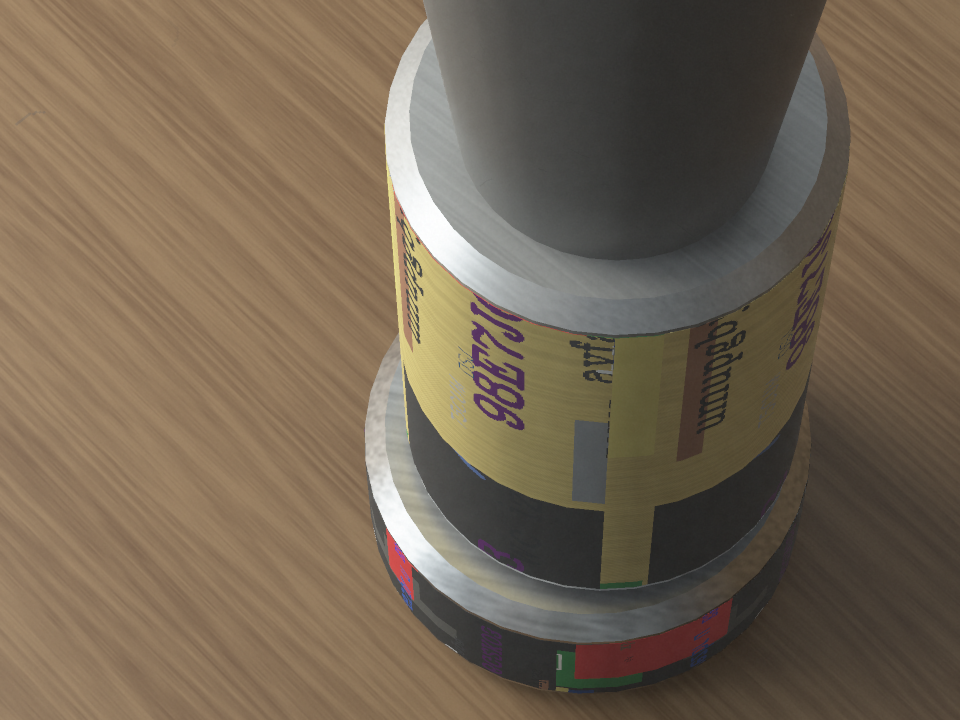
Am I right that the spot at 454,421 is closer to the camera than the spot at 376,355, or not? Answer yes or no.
Yes.
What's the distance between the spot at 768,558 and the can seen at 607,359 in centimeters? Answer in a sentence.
It's about 10.7 cm.
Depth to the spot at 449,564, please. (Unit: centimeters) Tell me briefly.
Roughly 57.4 cm.
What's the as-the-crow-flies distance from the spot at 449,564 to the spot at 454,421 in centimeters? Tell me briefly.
Straight line: 5.2 cm.
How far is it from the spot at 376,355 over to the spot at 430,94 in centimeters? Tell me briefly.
Straight line: 14.8 cm.
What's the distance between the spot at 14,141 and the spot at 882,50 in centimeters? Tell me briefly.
Close to 18.6 cm.
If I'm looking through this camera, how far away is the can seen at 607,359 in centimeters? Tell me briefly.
About 48.3 cm.
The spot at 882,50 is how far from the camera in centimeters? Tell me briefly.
Approximately 66.5 cm.
